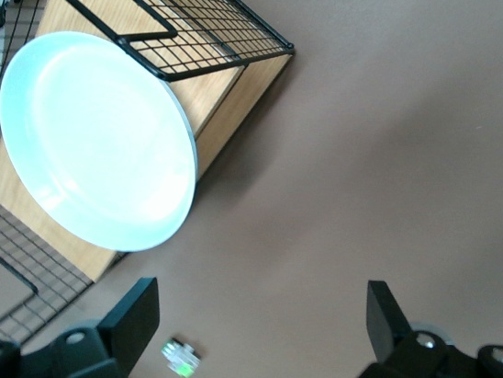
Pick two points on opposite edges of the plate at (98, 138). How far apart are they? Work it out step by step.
Real size ≈ 18.2 cm
Opposite edges: (6, 71), (187, 212)
Size in the image = √((187 − 6)² + (212 − 71)²) = 229 px
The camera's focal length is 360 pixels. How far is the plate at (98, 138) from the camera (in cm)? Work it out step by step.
Depth = focal length × real size / size in the image = 360 × 18.2 / 229 = 28.6 cm
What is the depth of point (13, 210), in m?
0.373
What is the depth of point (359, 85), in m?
0.390
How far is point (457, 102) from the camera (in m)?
0.369
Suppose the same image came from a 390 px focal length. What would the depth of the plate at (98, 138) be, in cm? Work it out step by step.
Depth = focal length × real size / size in the image = 390 × 18.2 / 229 = 31.0 cm
